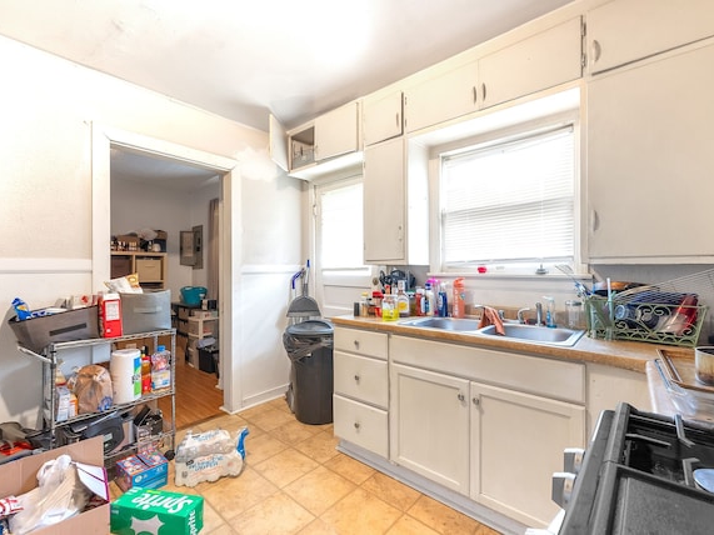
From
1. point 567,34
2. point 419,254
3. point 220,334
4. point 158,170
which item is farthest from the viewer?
point 158,170

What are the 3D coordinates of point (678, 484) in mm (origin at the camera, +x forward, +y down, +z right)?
(433, 293, 433)

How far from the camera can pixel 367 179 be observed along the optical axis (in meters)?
2.40

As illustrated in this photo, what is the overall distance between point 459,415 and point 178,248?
486 cm

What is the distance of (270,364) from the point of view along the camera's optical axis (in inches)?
121

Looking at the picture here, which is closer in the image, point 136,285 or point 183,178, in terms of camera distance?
point 136,285

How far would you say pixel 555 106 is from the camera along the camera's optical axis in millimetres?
1782

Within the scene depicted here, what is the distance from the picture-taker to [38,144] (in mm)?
1866

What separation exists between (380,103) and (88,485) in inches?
106

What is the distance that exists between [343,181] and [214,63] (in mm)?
1321

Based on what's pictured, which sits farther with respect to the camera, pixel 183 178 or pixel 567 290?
pixel 183 178

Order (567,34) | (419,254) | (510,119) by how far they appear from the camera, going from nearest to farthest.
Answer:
(567,34)
(510,119)
(419,254)

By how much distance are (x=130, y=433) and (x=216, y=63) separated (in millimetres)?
2418

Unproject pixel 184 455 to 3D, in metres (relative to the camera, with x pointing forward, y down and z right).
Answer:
(1.90, 1.12, -1.03)

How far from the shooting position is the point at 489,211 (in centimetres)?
219

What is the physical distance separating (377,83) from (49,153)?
83.9 inches

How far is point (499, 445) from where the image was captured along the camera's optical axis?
149cm

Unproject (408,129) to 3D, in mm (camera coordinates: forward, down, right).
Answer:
(2165, -934, 347)

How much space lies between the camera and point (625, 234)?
1.47 m

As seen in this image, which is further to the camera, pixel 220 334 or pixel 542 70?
pixel 220 334

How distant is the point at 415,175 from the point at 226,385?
237 centimetres

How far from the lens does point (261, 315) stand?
9.84 ft

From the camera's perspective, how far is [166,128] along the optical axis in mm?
2408
